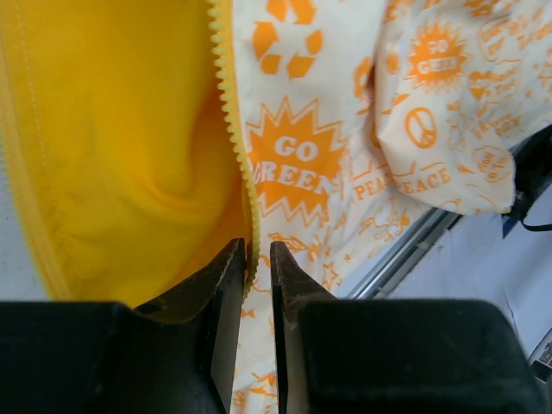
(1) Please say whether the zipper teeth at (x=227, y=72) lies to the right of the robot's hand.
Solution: No
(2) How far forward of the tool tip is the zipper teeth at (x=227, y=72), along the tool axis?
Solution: 3.9 cm
